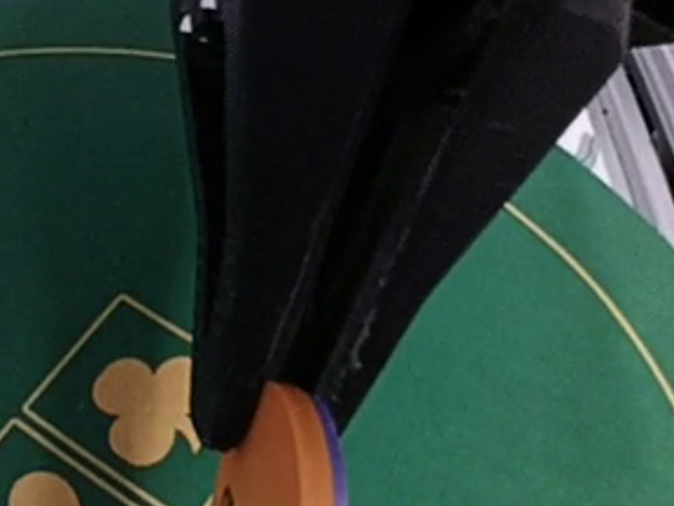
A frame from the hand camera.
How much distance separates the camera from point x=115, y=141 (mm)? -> Close to 243 mm.
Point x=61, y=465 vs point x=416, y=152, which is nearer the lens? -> Point x=416, y=152 is the nearer one.
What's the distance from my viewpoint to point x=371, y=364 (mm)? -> 109 mm.
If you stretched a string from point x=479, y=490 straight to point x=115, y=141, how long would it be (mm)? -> About 151 mm, straight-line.
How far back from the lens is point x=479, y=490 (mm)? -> Close to 191 mm.
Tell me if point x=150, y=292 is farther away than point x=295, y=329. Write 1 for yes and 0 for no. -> 1
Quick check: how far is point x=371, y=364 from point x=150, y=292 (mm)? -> 118 mm
